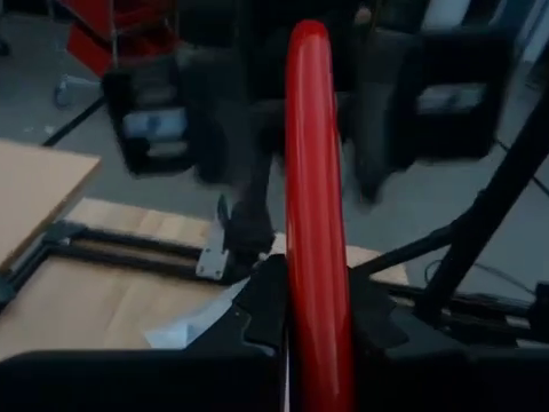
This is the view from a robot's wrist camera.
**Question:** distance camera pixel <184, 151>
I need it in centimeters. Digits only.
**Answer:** 20.9

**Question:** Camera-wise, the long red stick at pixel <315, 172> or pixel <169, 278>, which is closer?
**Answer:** long red stick at pixel <315, 172>

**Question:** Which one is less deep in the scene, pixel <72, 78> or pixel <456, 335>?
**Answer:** pixel <456, 335>

